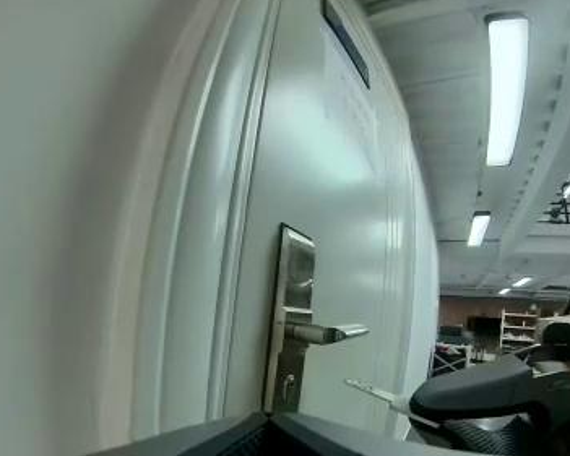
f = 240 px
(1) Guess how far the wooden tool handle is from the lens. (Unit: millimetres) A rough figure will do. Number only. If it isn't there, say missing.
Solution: missing
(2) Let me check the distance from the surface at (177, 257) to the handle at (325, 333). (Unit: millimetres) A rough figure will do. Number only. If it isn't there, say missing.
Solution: 182
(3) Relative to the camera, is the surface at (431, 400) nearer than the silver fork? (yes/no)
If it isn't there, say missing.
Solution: missing
